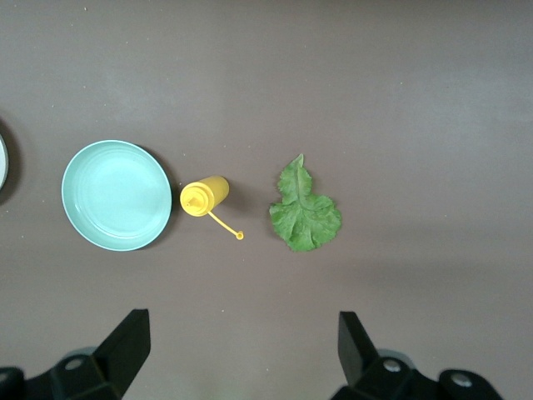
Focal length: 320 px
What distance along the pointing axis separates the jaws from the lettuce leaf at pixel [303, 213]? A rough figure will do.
about 0.41 metres

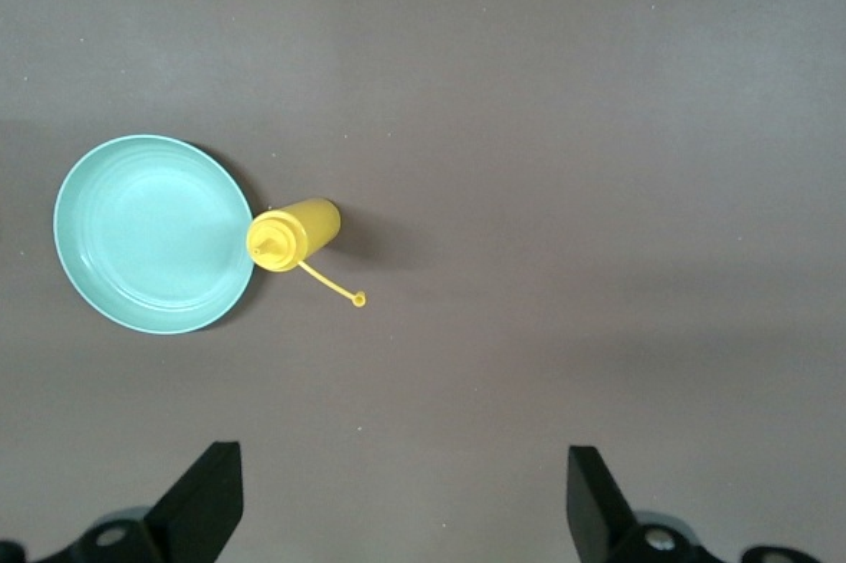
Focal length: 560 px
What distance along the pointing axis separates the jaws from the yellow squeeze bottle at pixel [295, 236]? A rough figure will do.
about 0.26 metres

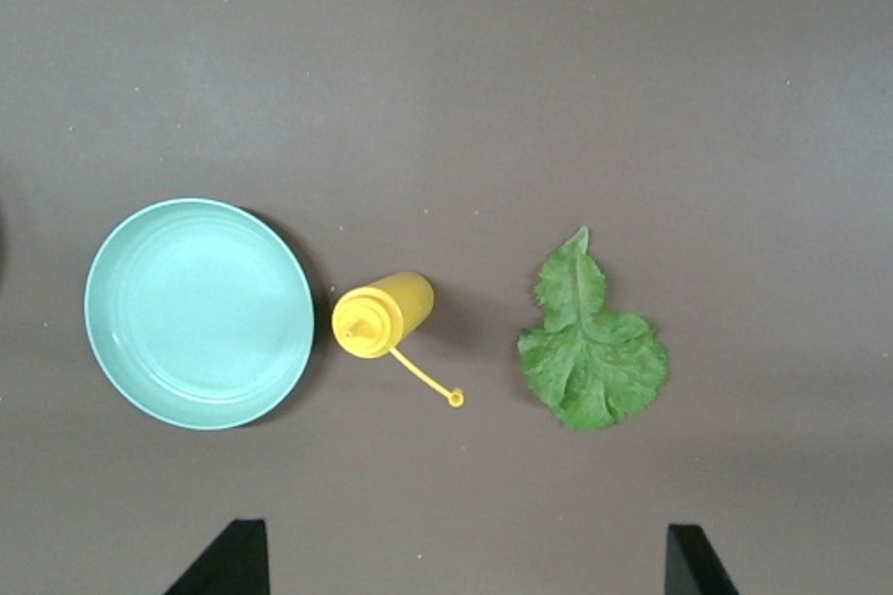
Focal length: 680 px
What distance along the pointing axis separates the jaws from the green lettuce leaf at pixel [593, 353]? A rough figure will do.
about 0.41 metres

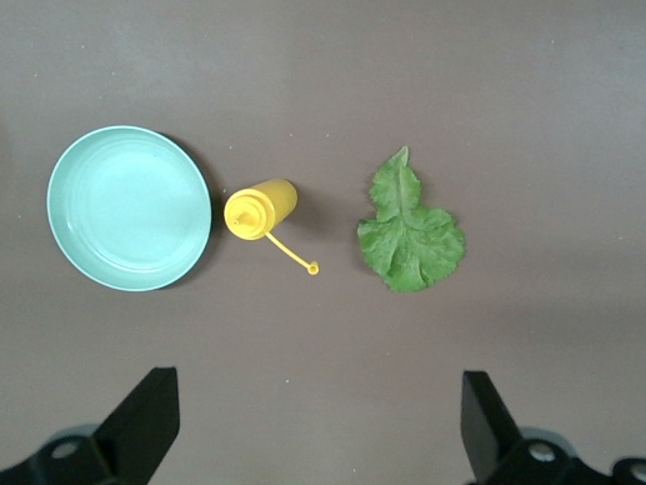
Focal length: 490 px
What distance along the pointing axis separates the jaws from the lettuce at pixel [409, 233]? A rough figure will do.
about 0.41 metres

